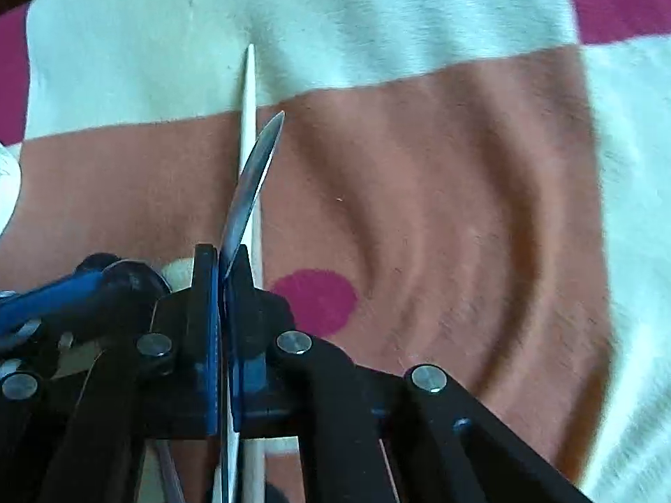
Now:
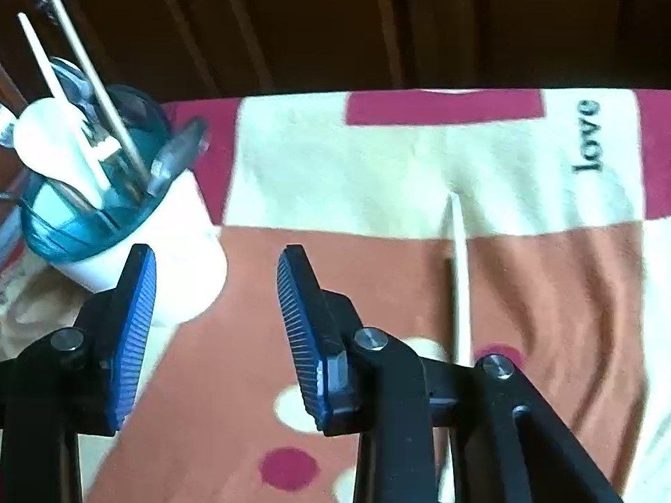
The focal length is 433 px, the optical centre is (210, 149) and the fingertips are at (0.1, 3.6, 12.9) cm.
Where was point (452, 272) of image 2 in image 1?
[240, 154]
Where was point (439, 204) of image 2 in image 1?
[233, 64]
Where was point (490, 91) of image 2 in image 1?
out of view
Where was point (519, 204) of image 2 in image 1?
[344, 40]
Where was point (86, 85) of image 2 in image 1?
out of view
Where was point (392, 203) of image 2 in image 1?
[173, 74]
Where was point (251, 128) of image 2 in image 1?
[36, 27]
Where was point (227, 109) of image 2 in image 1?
[19, 16]
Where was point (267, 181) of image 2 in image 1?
[53, 82]
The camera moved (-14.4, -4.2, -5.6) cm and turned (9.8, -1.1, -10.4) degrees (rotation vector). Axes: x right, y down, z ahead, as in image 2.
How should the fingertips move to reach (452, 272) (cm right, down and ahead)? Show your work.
Match in image 1: (240, 154)
Lens distortion: too large to triangulate
Depth by eye ≈ 24.4 cm
Right of the camera ≈ 15.9 cm
Down from the camera ≈ 8.2 cm
From the fingertips = (right, down, depth) − fingertips = (15.9, 8.2, 24.4) − (0.1, 3.6, 12.9) = (15.8, 4.6, 11.5) cm
Between the fingers? no
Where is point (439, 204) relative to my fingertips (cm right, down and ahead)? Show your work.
Match in image 1: (233, 64)
Lens distortion: too large to triangulate
Depth by eye ≈ 27.2 cm
Right of the camera ≈ 16.1 cm
Down from the camera ≈ 3.9 cm
From the fingertips = (right, down, depth) − fingertips = (16.1, 3.9, 27.2) − (0.1, 3.6, 12.9) = (16.0, 0.3, 14.3) cm
Between the fingers? no
